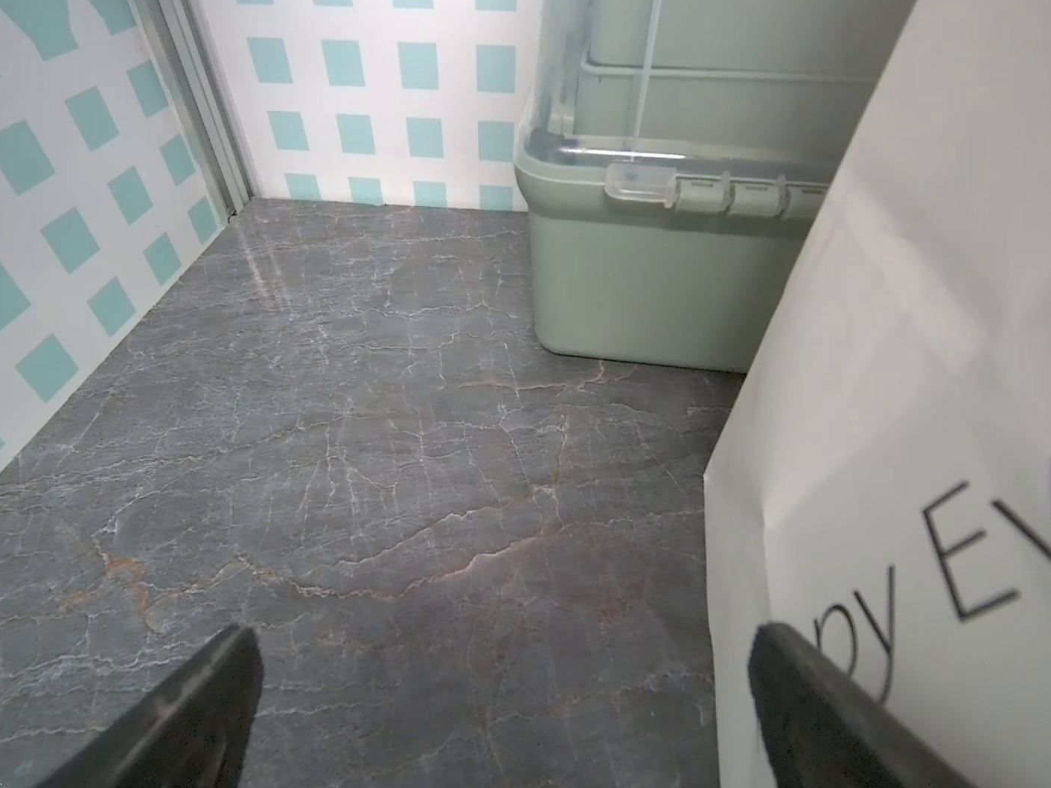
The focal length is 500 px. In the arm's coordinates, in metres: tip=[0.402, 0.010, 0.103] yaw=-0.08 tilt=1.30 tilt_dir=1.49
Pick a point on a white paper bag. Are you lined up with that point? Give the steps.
White paper bag: at (953, 478)
Spot straight below the gripper: (500, 779)
Error right in the image ≈ 0.074 m
Error up in the image ≈ 0.013 m
Image right, in the arm's axes = (cos(yaw), sin(yaw)) = (cos(-0.08), sin(-0.08)) = (0.997, -0.080)
Image up, in the arm's axes = (-sin(yaw), cos(yaw)) = (0.080, 0.997)
Move = error right * image right + error up * image up = 0.074 * (0.997, -0.080) + 0.013 * (0.080, 0.997) = (0.075, 0.007) m
Target = tip + move = (0.402, 0.010) + (0.075, 0.007) = (0.477, 0.017) m
Distance to move = sqrt(0.075^2 + 0.007^2) = 0.075 m
Lined up (within 0.02 m)? 0.075 >= 0.02, so no
